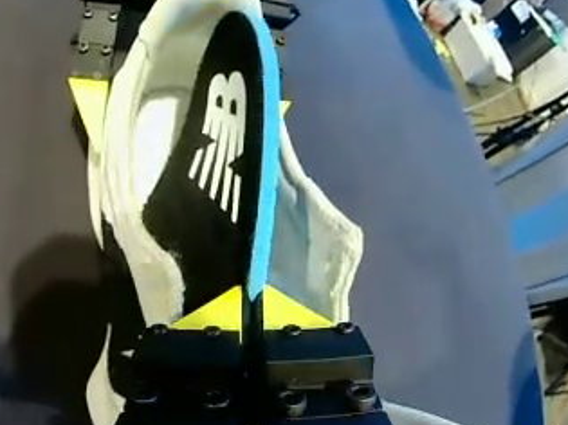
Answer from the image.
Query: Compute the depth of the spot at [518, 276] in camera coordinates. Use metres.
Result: 0.354 metres.
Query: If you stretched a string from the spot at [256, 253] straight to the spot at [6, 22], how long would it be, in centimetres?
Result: 24.1 centimetres.
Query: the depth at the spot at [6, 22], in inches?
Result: 7.4 inches.
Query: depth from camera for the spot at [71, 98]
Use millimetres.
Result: 201 millimetres.
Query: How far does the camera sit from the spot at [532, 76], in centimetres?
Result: 234.6 centimetres.
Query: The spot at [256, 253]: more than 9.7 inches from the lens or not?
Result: No.
